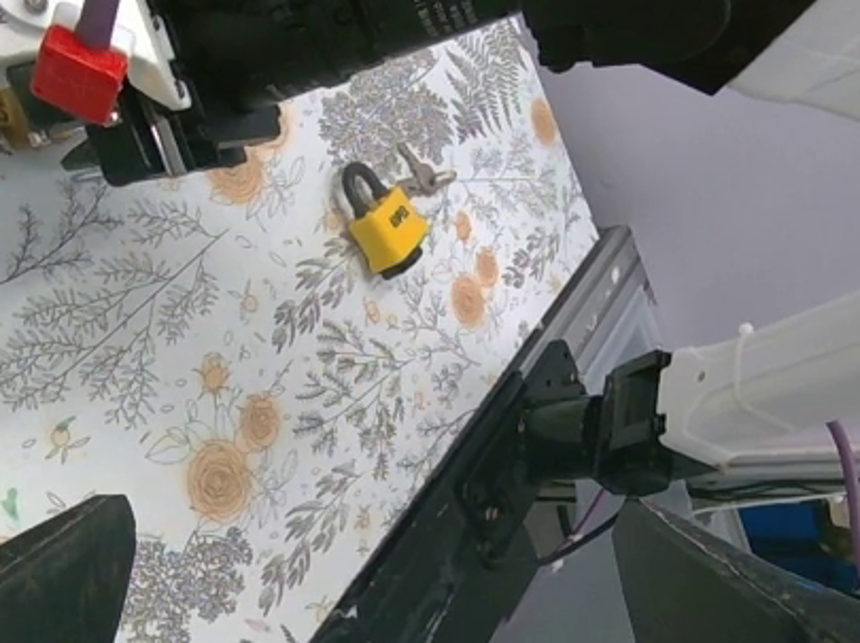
How long is it, the small yellow padlock in centimetres? -> I make the small yellow padlock about 7.1 centimeters.
the depth at the small yellow padlock in centimetres? -> Estimated at 50.0 centimeters.
